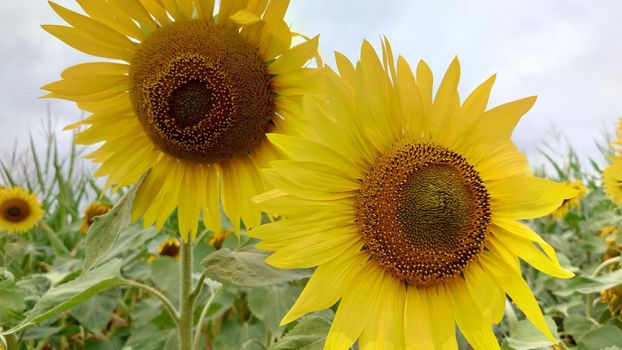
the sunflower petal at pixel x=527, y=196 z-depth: 71.0 cm.
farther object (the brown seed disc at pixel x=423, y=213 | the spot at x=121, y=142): The spot at x=121, y=142.
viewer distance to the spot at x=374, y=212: 69.9 cm.
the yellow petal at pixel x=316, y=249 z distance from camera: 68.0 cm.
